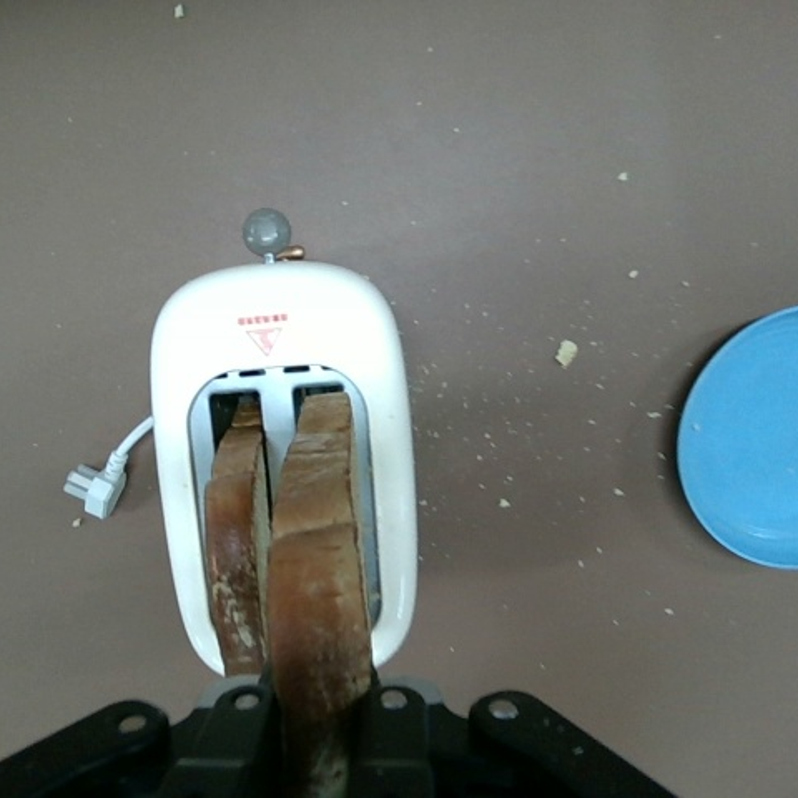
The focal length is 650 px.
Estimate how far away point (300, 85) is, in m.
0.449
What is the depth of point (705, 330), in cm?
48.1
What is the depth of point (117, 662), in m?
0.508
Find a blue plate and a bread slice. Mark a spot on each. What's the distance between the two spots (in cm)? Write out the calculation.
Blue plate: at (783, 428), depth ~ 48.8 cm
Bread slice: at (318, 610), depth ~ 10.5 cm
Gap in the image plane ~ 32.9 cm
Depth gap = 48.8 - 10.5 = 38.3 cm
Total distance = sqrt(gap in the image plane**2 + depth gap**2) = sqrt(32.9**2 + 38.3**2) = 50.5 cm
